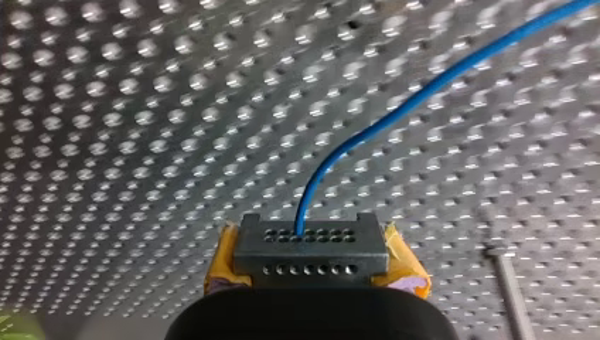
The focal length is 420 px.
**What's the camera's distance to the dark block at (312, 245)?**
11.3 cm

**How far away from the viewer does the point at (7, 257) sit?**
36.1 cm

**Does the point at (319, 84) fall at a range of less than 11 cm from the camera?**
no

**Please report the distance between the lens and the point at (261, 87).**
22.0 cm

